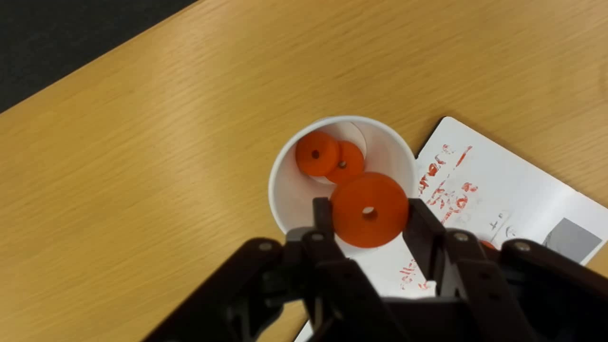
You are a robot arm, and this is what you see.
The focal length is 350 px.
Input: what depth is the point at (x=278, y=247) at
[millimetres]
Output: 119 mm
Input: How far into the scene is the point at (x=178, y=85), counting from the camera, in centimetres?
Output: 29.6 cm
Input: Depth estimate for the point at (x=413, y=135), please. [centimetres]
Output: 30.4 cm
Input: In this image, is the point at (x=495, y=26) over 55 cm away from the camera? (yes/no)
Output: No
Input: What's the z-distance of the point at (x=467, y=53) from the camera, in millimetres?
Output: 284 mm
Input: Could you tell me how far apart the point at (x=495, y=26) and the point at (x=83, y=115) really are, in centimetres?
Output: 35.4 cm
